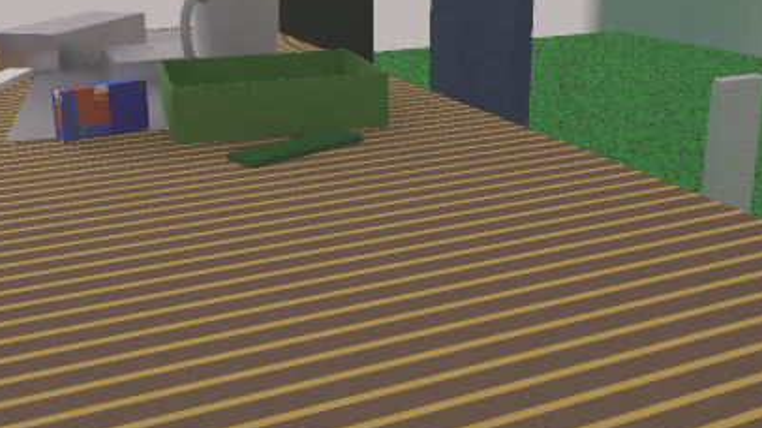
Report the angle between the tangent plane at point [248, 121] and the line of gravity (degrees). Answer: 0
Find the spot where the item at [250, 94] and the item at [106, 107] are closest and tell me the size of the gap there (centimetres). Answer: 1.5
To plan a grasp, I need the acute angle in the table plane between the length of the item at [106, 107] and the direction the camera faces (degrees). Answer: 50
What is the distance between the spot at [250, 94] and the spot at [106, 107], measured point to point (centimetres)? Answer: 11.7
